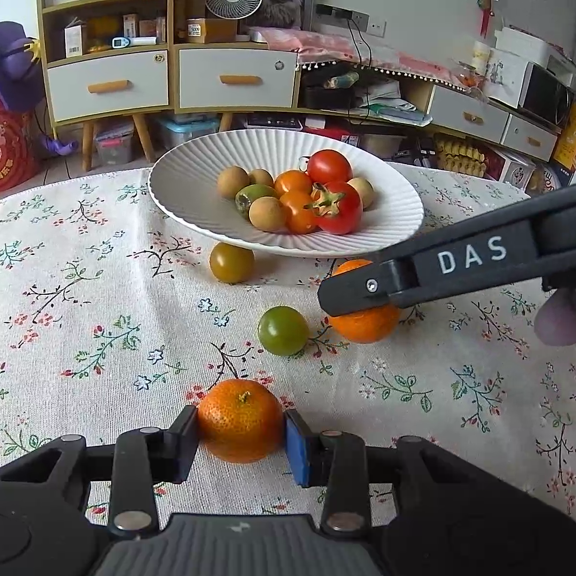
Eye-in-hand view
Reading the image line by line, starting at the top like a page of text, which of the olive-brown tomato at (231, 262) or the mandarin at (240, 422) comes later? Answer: The mandarin.
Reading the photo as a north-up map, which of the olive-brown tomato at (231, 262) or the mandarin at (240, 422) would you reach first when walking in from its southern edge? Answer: The mandarin.
